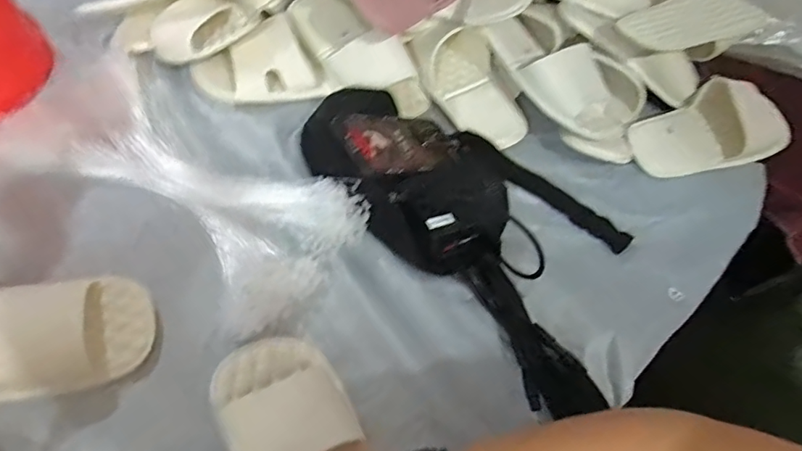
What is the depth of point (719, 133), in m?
0.590
